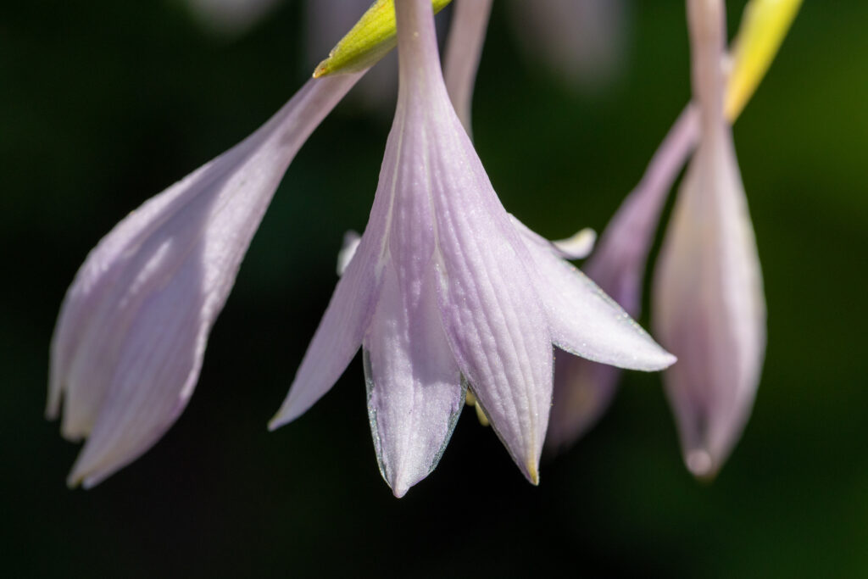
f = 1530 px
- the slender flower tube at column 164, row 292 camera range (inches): 5.3
